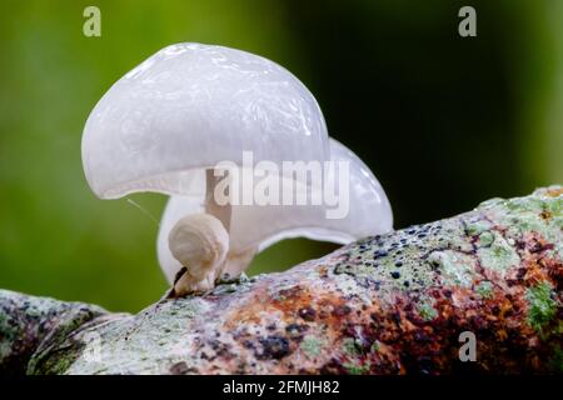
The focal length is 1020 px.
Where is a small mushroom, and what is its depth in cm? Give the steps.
Pixel: (199, 136)
Edge pixels: (96, 194), (299, 81)
Apparent size = √((299 - 96)² + (194 - 81)²) = 232 px
Real size ≈ 3.7 cm
Depth = focal length · real size / apparent size = 1020 · 3.7 / 232 = 16.3 cm
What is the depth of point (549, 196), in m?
0.173
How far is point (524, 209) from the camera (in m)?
0.170
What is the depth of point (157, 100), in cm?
16.1
